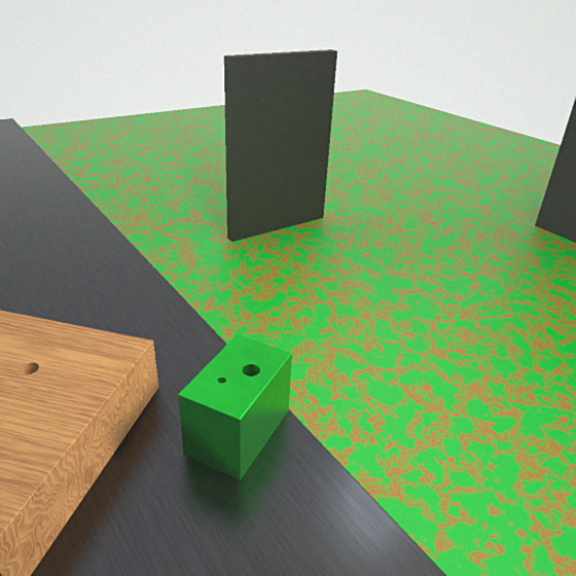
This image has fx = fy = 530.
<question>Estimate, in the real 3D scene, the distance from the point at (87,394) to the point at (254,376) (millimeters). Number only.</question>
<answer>107</answer>
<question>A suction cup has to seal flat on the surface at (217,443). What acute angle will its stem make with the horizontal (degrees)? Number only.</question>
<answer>0</answer>
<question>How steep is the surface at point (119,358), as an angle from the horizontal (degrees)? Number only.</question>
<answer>0</answer>
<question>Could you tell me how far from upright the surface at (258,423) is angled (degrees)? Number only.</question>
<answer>0</answer>
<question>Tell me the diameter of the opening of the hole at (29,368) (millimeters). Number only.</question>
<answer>13</answer>
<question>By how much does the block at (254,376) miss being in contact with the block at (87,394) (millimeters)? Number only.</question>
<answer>45</answer>
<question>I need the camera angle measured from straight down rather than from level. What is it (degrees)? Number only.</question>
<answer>58</answer>
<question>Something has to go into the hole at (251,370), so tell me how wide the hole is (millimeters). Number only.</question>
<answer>12</answer>
